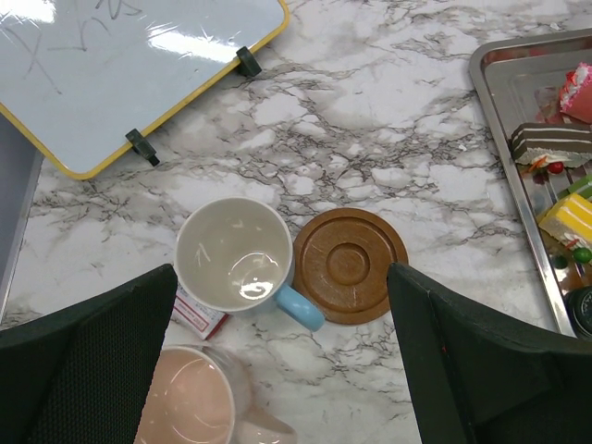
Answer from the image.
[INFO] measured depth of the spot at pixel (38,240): 370 mm
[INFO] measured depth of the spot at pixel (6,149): 399 mm
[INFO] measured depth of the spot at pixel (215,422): 307 mm
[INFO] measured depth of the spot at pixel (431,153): 377 mm
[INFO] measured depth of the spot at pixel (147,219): 370 mm
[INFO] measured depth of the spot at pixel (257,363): 321 mm
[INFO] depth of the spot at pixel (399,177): 370 mm
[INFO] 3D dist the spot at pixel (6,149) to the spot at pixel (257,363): 364 mm
